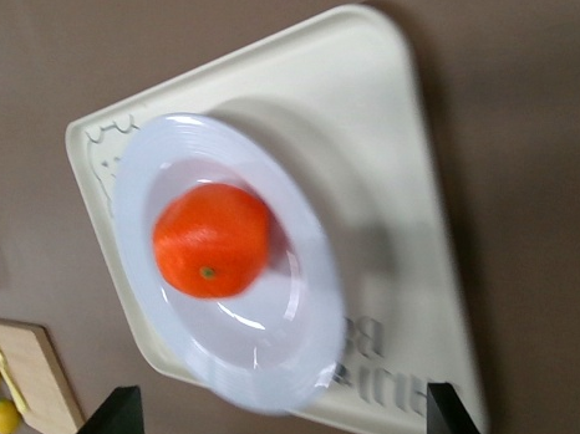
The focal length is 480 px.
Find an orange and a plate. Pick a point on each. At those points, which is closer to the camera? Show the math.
Orange: at (210, 231), depth ≈ 28.0 cm
Plate: at (263, 345), depth ≈ 36.7 cm
Depths: 28.0 < 36.7
Closer: orange
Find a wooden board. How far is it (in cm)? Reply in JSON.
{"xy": [54, 413], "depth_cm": 82.9}
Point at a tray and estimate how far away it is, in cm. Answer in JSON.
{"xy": [321, 92], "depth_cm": 27.1}
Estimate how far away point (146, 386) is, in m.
0.569
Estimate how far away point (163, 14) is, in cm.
33.8
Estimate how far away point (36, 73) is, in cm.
49.2
